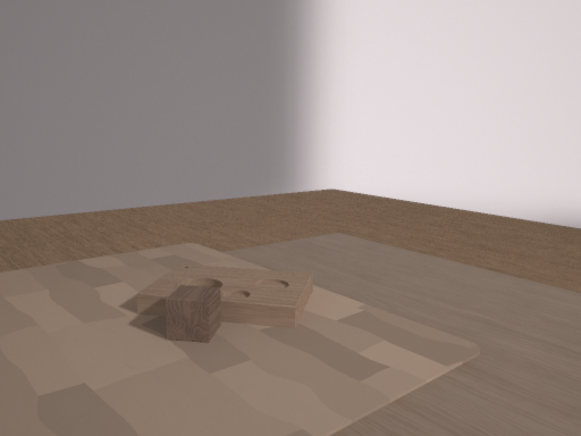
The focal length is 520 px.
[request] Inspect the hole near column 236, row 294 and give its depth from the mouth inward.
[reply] around 0.004 metres
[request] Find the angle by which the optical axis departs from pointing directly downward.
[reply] around 79 deg
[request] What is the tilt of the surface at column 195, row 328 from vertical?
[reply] around 0 deg
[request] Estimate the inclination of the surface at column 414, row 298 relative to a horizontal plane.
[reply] around 0 deg
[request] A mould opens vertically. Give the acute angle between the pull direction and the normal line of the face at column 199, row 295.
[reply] around 2 deg
